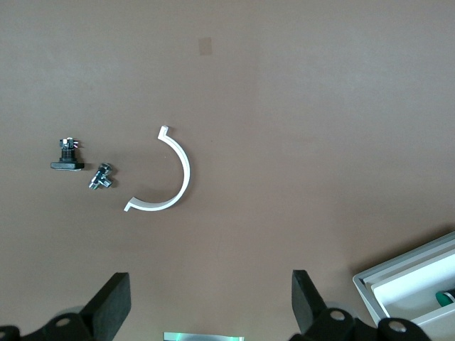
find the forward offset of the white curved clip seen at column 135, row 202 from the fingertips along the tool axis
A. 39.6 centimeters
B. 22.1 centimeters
A
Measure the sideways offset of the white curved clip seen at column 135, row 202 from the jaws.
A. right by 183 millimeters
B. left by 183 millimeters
B
